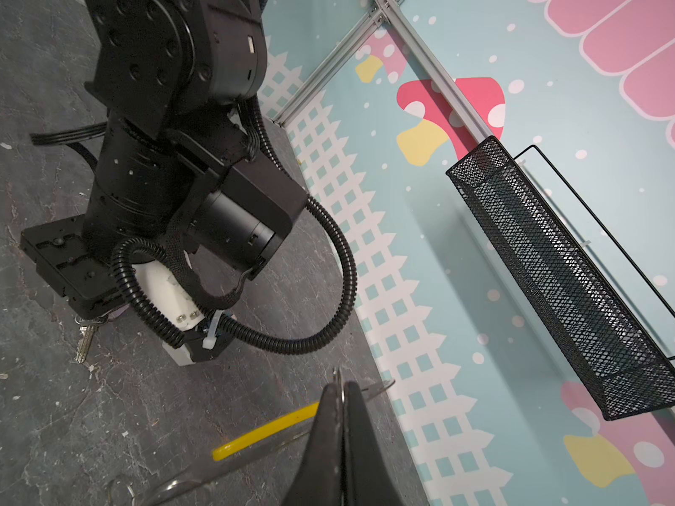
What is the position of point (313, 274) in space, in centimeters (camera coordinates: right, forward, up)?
(-5.1, 62.0, -4.3)

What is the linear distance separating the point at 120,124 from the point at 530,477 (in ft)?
2.367

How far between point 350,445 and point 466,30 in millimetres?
819

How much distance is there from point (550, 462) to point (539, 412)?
7.4 cm

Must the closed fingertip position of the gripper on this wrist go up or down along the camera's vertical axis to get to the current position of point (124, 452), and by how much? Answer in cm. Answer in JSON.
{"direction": "down", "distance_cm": 11.9}

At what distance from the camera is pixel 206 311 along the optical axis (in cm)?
22.6

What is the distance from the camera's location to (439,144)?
643 mm

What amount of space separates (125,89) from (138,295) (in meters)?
0.114

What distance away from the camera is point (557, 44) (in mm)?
531

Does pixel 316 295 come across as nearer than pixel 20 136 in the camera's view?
No

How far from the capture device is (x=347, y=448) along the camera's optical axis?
69 mm

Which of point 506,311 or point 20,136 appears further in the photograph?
point 506,311

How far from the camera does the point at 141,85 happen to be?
5.46 inches

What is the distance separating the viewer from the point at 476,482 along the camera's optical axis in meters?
0.550

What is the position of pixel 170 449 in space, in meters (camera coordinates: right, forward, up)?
(-0.164, 0.289, -0.181)

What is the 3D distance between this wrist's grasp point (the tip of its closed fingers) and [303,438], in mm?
374

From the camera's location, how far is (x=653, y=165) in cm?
44.9

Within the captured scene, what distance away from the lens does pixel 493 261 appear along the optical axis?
22.25 inches

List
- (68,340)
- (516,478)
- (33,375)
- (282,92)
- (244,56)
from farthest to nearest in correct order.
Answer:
(282,92), (516,478), (68,340), (33,375), (244,56)

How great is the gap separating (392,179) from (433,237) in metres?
0.173

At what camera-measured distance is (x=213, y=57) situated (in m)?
0.135

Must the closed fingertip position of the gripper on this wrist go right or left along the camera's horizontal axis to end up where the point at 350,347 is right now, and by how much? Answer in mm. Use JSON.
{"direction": "right", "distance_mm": 27}

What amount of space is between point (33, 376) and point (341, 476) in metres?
0.308

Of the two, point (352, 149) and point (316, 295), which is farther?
point (352, 149)

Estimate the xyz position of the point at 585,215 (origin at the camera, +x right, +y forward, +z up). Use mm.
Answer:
(433, 483, 62)

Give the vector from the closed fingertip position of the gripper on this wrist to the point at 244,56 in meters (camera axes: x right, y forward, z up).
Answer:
(-0.052, 0.060, 0.150)

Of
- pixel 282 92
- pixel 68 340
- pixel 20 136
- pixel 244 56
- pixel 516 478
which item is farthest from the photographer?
pixel 282 92
